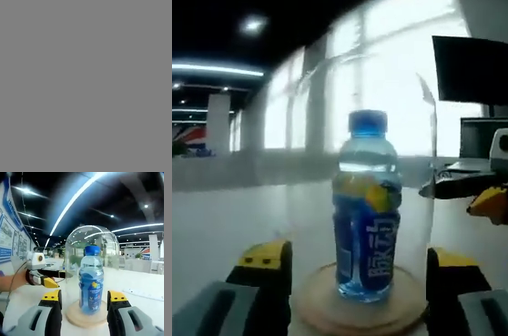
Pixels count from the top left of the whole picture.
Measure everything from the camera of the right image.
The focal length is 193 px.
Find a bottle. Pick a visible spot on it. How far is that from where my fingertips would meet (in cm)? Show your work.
Where the fingertips would meet: at (357, 239), depth ~ 12.4 cm
Bottle: at (367, 206), depth ~ 16.5 cm
Ahead = object depth - fingertip depth = 16.5 - 12.4 = 4.1 cm
Right of the fingertips ~ 0.7 cm
Down from the fingertips ~ -1.5 cm
Straight-line distance = sqrt(ahead**2 + right**2 + down**2) = sqrt(4.1**2 + 0.7**2 + (-1.5)**2) = 4.4 cm
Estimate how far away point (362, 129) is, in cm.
17.3
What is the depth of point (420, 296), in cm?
19.0
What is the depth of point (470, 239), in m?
0.369
